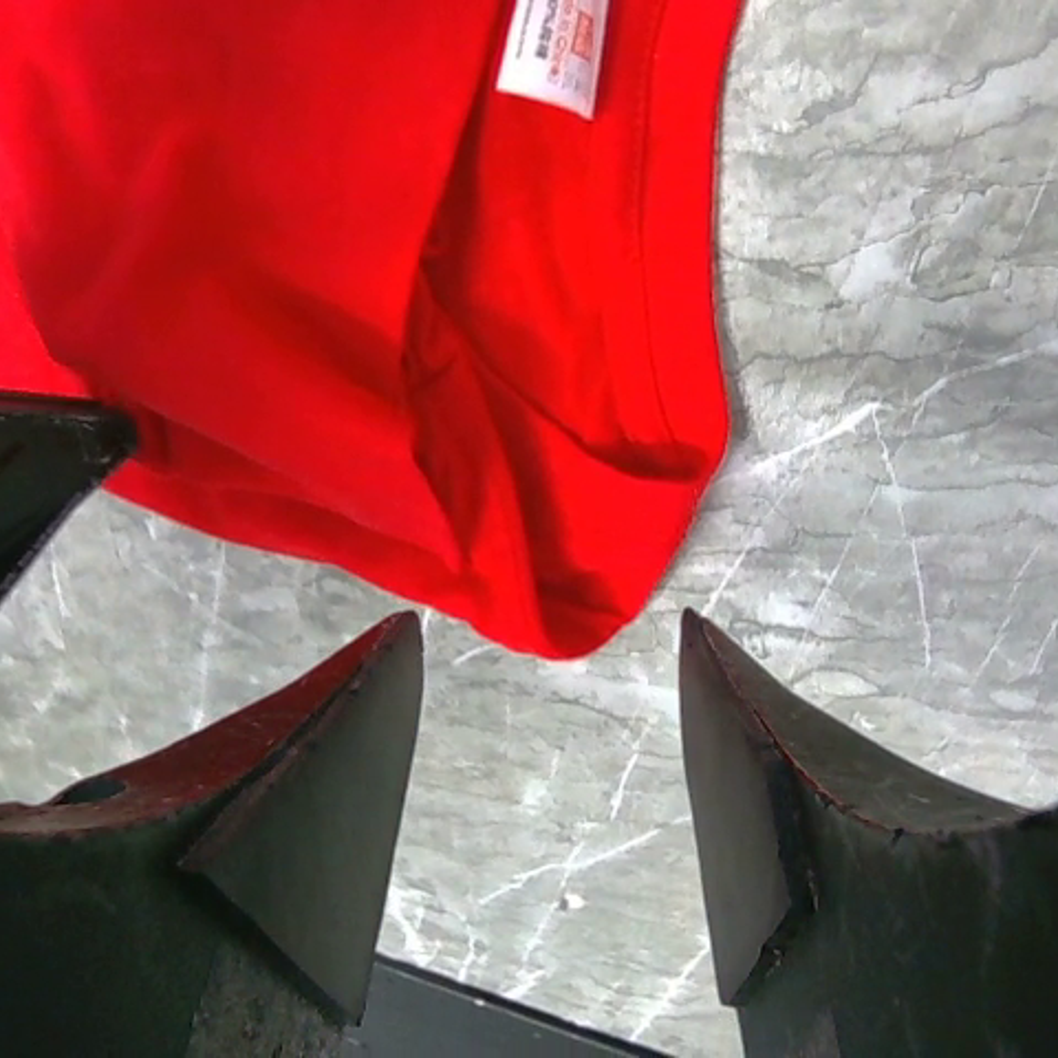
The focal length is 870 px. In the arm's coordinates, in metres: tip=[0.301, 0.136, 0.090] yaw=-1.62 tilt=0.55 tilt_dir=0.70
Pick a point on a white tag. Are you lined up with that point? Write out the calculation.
White tag: pixel (552, 56)
Going straight down, the gripper lands at: (663, 485)
Error right in the image ≈ -0.022 m
Error up in the image ≈ 0.088 m
Image right, in the arm's axes = (cos(yaw), sin(yaw)) = (cos(-1.62), sin(-1.62)) = (-0.049, -0.999)
Image up, in the arm's axes = (-sin(yaw), cos(yaw)) = (0.999, -0.049)
Move = error right × image right + error up × image up = -0.022 × (-0.049, -0.999) + 0.088 × (0.999, -0.049) = (0.089, 0.018) m
Target = tip + move = (0.301, 0.136) + (0.089, 0.018) = (0.390, 0.154) m
Length of the move = √(0.089² + 0.018²) = 0.091 m
Lined up (within 0.02 m)? 0.091 ≥ 0.02, so no
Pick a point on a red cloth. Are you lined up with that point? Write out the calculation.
Red cloth: pixel (391, 298)
Going straight down, the gripper lands at: (663, 485)
Error right in the image ≈ -0.065 m
Error up in the image ≈ 0.039 m
Image right, in the arm's axes = (cos(yaw), sin(yaw)) = (cos(-1.62), sin(-1.62)) = (-0.049, -0.999)
Image up, in the arm's axes = (-sin(yaw), cos(yaw)) = (0.999, -0.049)
Move = error right × image right + error up × image up = -0.065 × (-0.049, -0.999) + 0.039 × (0.999, -0.049) = (0.042, 0.063) m
Target = tip + move = (0.301, 0.136) + (0.042, 0.063) = (0.343, 0.199) m
Length of the move = √(0.042² + 0.063²) = 0.076 m
Lined up (within 0.02 m)? 0.076 ≥ 0.02, so no
